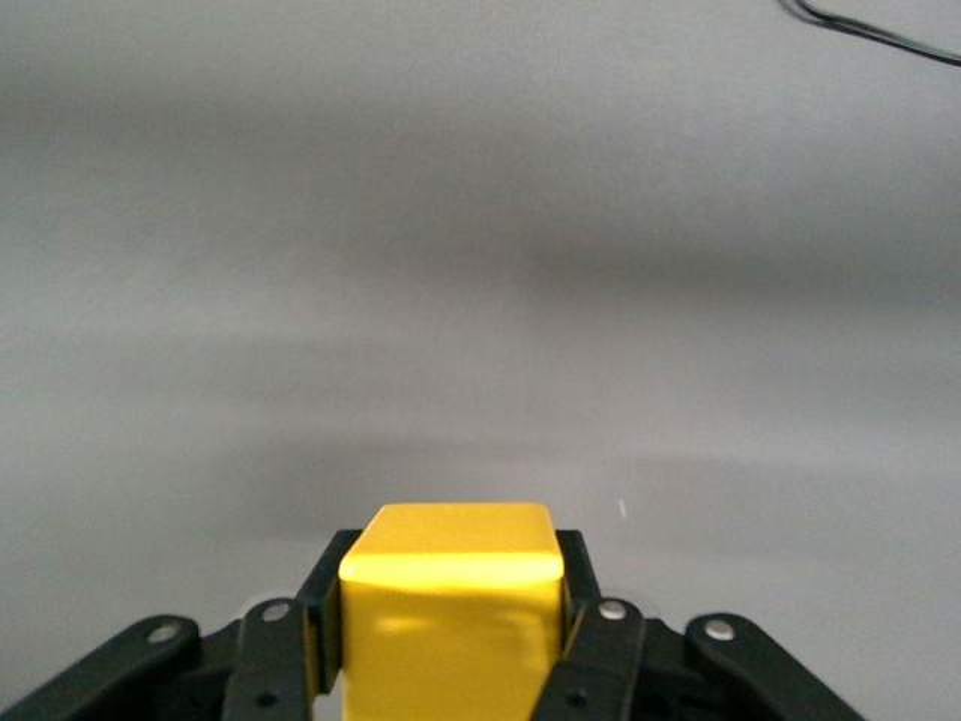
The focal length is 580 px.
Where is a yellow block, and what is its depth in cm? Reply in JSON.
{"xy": [448, 585], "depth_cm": 12.7}
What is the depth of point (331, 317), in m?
0.320
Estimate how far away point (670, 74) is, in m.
0.301
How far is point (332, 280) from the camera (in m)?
0.317
